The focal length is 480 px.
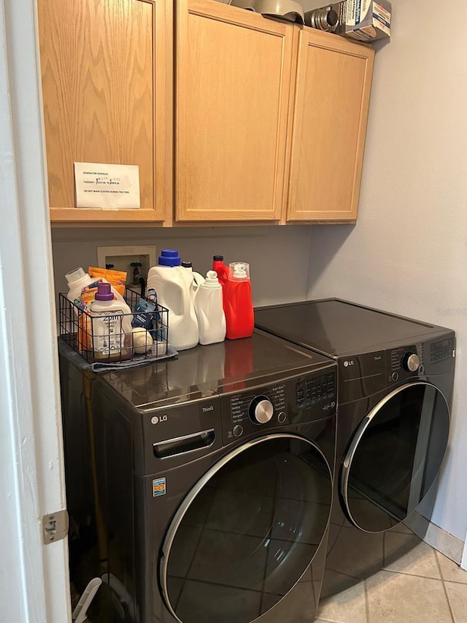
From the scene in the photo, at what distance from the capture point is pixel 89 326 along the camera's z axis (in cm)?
131

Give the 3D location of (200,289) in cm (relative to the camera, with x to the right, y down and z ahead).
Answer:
(-10, -7, 150)

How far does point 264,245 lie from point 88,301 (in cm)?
102

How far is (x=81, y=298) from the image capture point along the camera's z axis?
1378 millimetres

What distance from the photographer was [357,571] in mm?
1743

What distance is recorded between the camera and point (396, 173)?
191 cm

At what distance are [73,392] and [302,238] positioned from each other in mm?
1353

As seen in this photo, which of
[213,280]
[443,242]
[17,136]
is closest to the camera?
[17,136]

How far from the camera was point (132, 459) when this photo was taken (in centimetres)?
109

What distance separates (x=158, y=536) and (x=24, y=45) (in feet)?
3.30

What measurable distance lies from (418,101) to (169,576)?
70.5 inches

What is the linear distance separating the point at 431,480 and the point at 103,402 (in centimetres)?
132

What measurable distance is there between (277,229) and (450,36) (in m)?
0.96

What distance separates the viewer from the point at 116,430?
1.16 metres

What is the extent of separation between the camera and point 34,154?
2.12 feet

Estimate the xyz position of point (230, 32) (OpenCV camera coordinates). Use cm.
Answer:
(-1, -88, 150)

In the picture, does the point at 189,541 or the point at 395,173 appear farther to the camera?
the point at 395,173

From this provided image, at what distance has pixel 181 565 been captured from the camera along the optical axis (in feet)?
3.86

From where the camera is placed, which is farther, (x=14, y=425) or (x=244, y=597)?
(x=244, y=597)

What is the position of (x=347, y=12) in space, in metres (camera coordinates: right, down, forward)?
(0.42, -1.10, 1.75)

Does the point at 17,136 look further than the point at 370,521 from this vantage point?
No

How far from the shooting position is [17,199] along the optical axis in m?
0.64

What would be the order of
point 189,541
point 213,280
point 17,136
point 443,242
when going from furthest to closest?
point 443,242 > point 213,280 > point 189,541 > point 17,136
